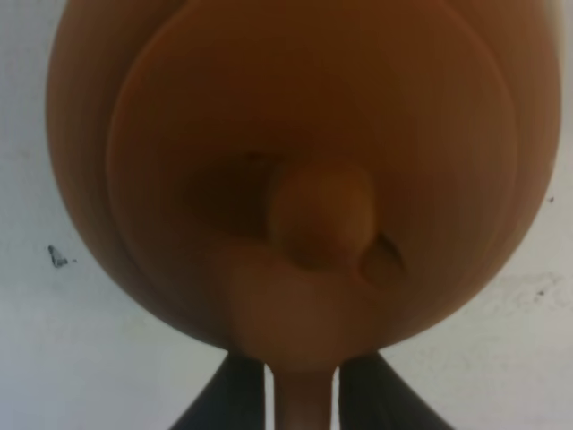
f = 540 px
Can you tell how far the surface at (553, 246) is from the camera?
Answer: I'd estimate 6.0 inches.
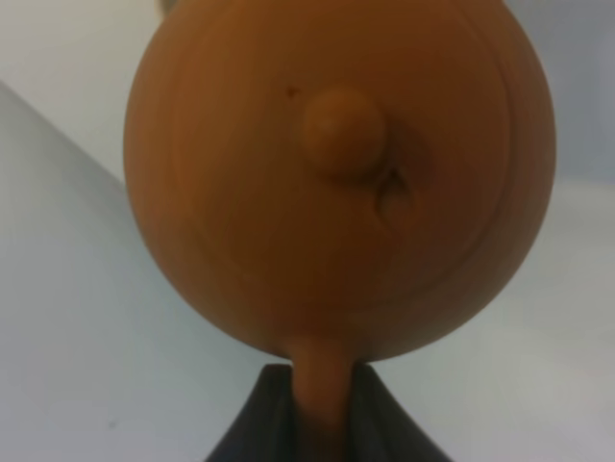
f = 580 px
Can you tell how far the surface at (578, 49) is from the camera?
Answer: I'd estimate 7.3 inches.
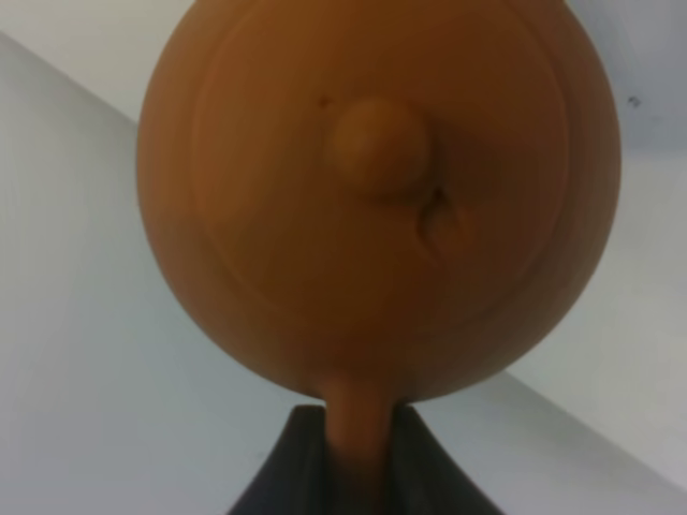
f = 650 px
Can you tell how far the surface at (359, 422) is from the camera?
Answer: I'd estimate 3.7 inches.
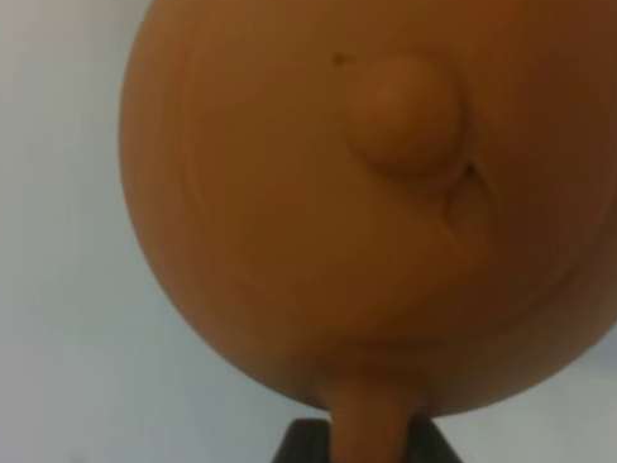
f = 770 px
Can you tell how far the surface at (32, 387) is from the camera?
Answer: I'd estimate 10.6 inches.
